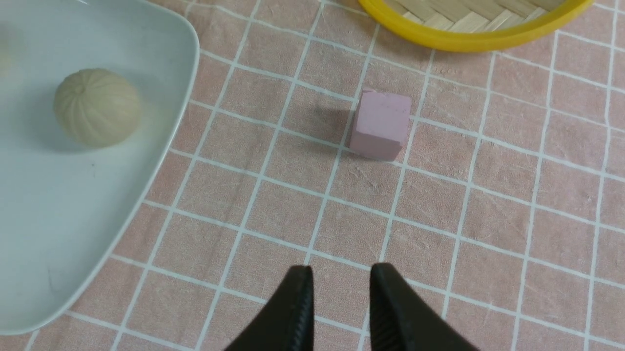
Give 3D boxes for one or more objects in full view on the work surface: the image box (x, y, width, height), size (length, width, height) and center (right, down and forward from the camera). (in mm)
pink block: [349, 88, 62, 72], [37, 35, 34], [46, -32, 309] mm

